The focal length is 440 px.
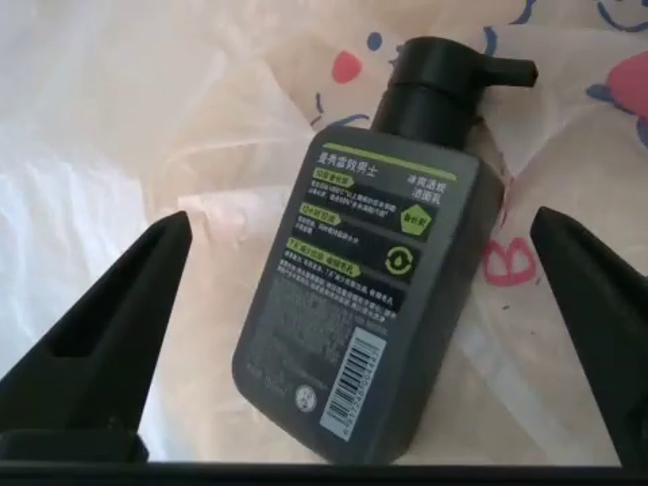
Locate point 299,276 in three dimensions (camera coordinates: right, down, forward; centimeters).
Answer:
(-0.9, 1.1, 15.2)

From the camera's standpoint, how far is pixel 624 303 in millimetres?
84

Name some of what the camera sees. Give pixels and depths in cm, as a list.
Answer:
- dark grey pump bottle [366, 292]: 13.8 cm

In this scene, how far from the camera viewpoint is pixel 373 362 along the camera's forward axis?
13.2cm

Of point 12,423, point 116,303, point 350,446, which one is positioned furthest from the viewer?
point 350,446

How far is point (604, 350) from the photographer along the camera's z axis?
0.285 feet

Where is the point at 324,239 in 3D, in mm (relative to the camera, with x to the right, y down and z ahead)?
(0, -1, 150)

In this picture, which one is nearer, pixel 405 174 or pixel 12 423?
pixel 12 423

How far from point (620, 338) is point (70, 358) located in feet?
0.324

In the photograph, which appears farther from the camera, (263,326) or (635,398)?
(263,326)

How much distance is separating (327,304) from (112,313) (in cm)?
7.2

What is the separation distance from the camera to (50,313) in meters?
0.257

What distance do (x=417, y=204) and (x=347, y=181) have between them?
0.026 m

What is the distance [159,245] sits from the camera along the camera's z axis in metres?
0.106

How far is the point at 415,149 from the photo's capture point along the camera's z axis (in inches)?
5.40

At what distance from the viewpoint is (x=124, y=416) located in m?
0.082

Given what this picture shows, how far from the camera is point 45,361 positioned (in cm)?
7.4

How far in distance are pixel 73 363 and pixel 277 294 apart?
0.281ft
